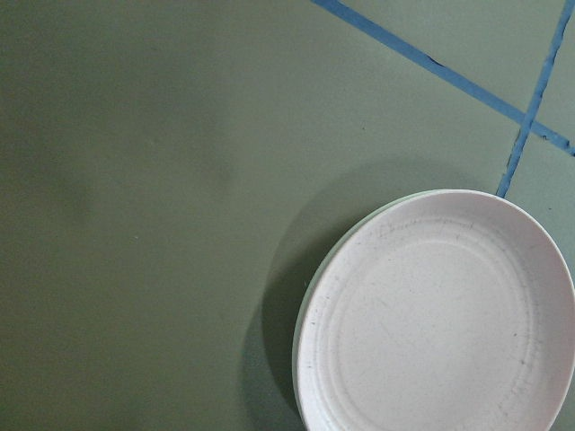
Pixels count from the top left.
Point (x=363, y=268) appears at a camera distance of 11.5 in.
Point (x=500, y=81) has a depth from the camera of 13.3 in.
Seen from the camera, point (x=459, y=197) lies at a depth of 11.4 in.
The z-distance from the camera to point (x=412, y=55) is 12.4 in.
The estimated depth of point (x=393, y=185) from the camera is 12.5 in.
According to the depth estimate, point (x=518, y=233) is 12.3 in from the camera.
